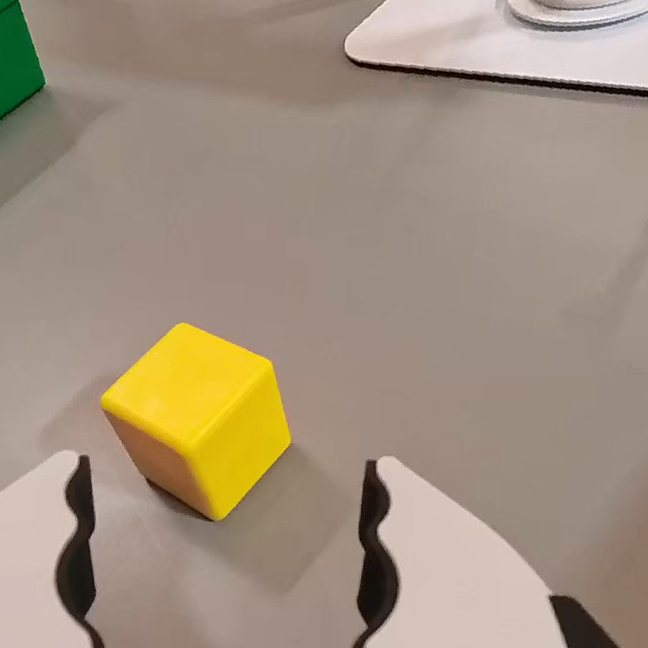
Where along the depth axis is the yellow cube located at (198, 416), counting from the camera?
0.189 meters
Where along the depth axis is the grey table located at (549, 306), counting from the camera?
0.264 meters
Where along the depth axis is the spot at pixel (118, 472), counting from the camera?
0.229 meters
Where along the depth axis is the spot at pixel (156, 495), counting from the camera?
0.219 meters
